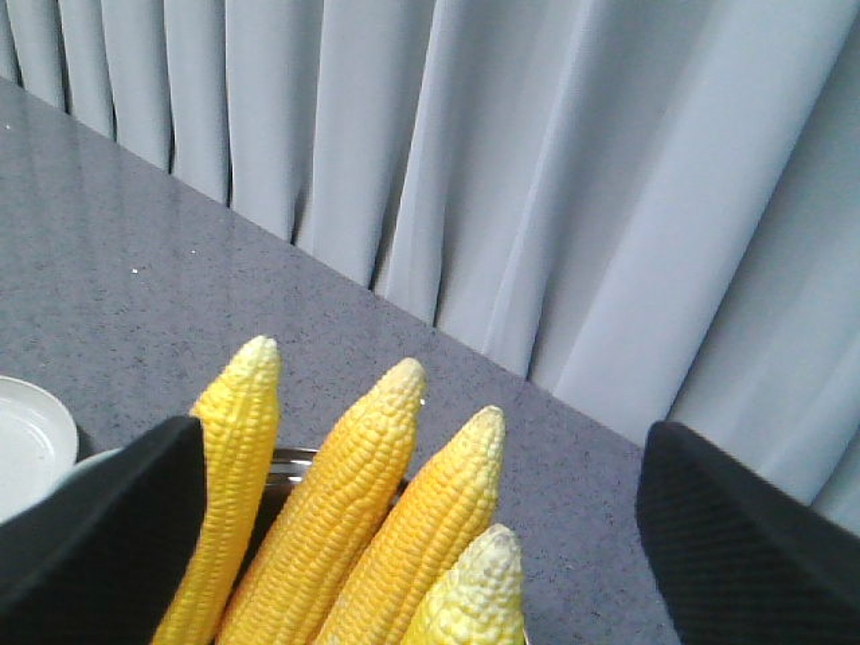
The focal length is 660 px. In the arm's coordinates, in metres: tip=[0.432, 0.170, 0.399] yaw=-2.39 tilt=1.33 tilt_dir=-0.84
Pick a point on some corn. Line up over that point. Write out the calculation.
Corn: at (332, 513)
Going straight down, the gripper lands: below the picture
Error right in the picture ≈ -0.026 m
Error up in the picture ≈ 0.123 m
Picture right, in the arm's axes = (cos(yaw), sin(yaw)) = (cos(-2.39), sin(-2.39)) = (-0.731, -0.683)
Picture up, in the arm's axes = (-sin(yaw), cos(yaw)) = (0.683, -0.731)
Move = error right * picture right + error up * picture up = -0.026 * (-0.731, -0.683) + 0.123 * (0.683, -0.731) = (0.103, -0.072) m
Goal = tip + move = (0.432, 0.170) + (0.103, -0.072) = (0.535, 0.098) m
Distance to move = sqrt(0.103^2 + (-0.072)^2) = 0.126 m
Lined up before the move (within 0.02 m)? 0.126 >= 0.02, so no
